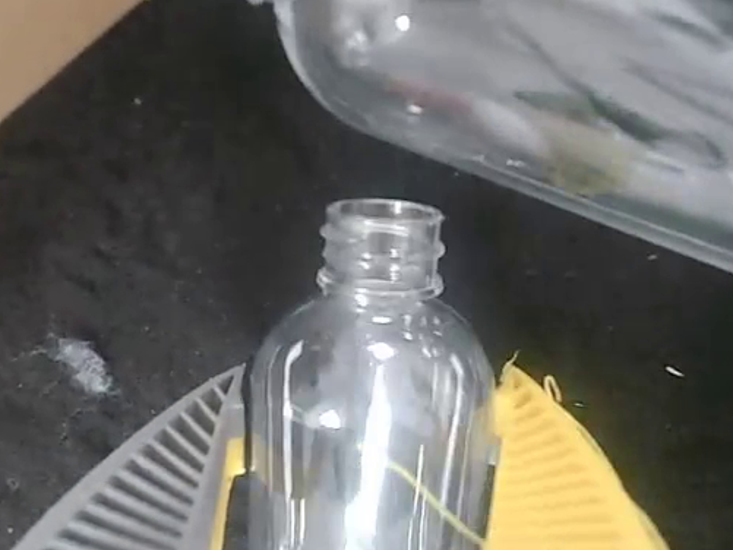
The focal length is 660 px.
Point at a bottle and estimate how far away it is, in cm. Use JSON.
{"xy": [372, 383], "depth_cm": 10.9}
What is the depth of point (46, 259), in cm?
13.4
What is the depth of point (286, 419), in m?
0.113
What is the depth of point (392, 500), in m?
0.110
